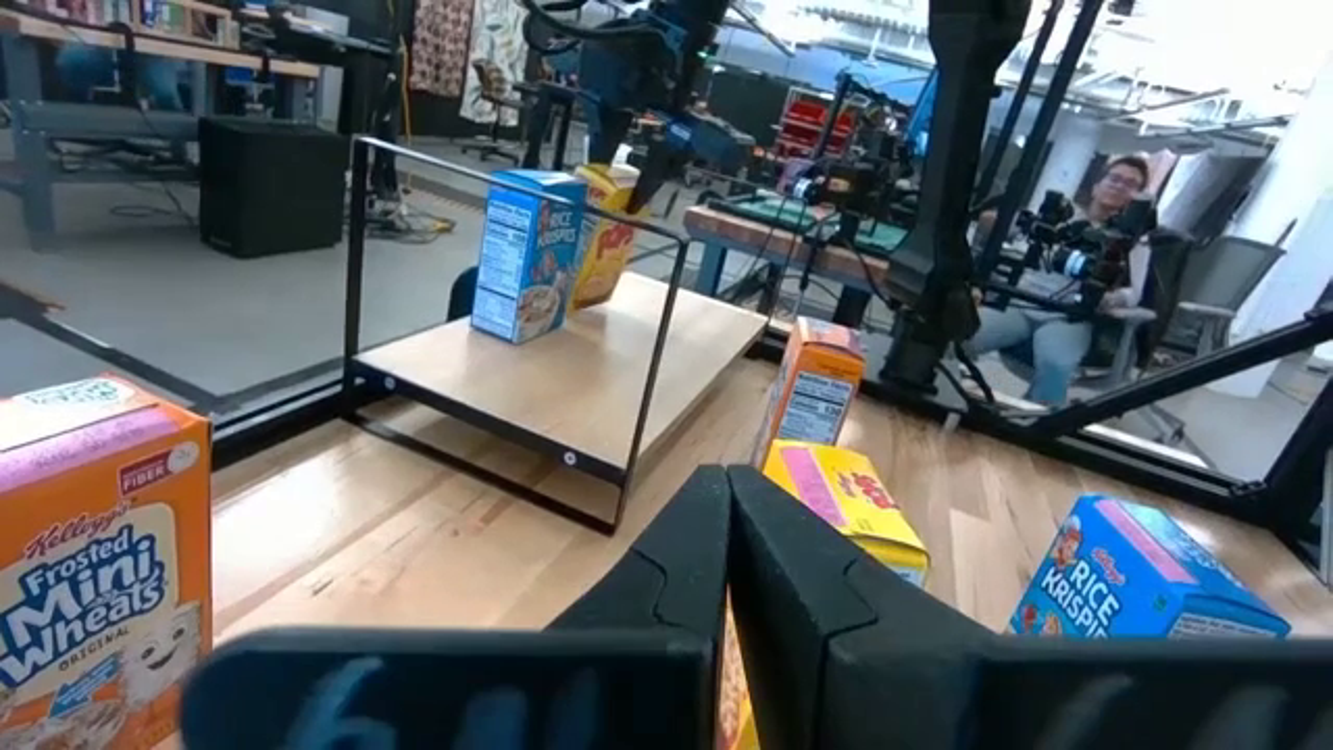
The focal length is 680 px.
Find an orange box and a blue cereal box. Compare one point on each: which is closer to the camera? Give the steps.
Orange box: pixel (821, 367), depth ≈ 42.1 cm
Blue cereal box: pixel (530, 238), depth ≈ 47.6 cm
Comparison: 42.1 < 47.6
Closer to the camera: orange box
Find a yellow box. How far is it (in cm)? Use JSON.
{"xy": [821, 471], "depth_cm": 25.5}
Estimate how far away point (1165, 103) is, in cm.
355.1
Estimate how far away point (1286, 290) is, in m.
3.55
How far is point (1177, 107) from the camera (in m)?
3.56
